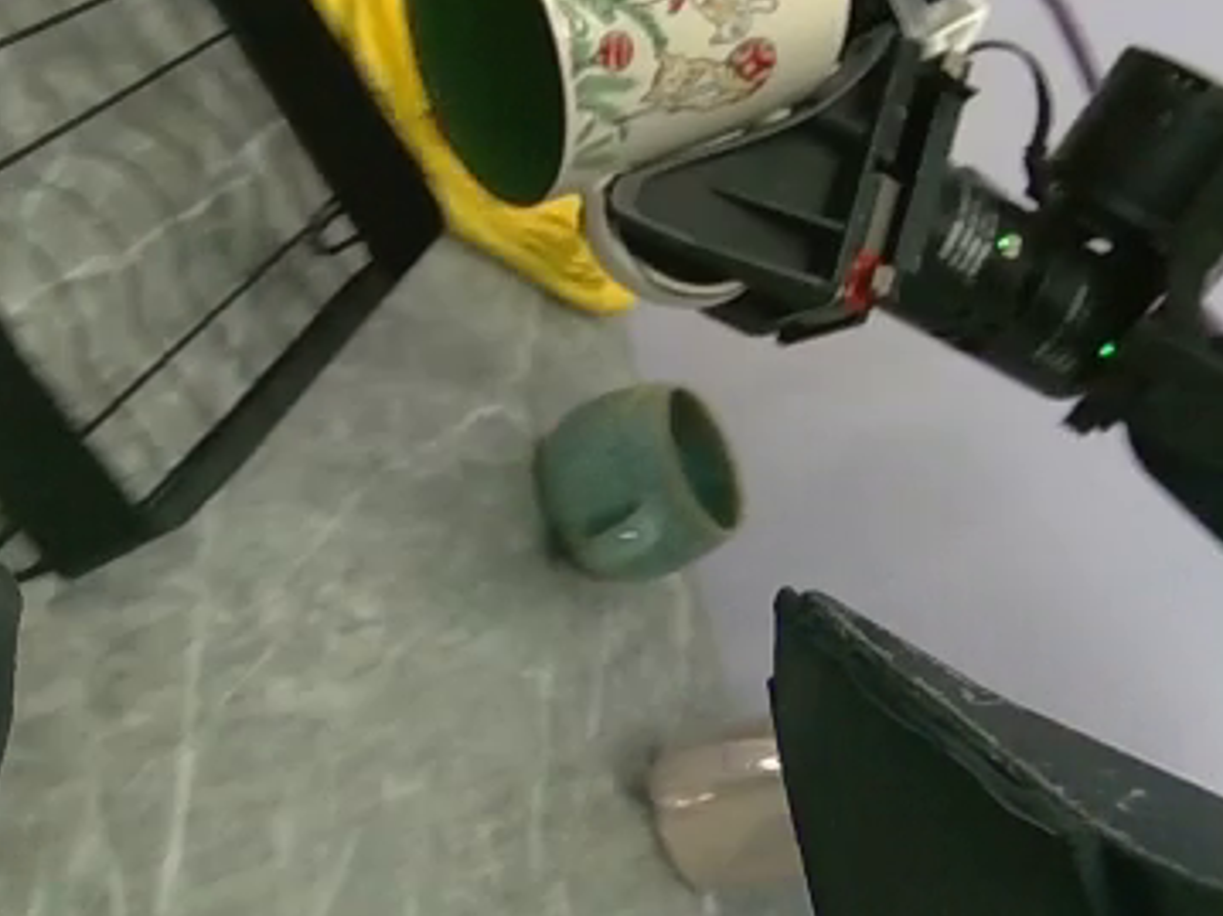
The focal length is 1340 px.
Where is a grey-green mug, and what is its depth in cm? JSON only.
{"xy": [635, 471], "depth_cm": 69.7}
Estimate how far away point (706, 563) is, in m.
0.895
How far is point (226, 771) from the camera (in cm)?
48.6
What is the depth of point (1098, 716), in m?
0.763
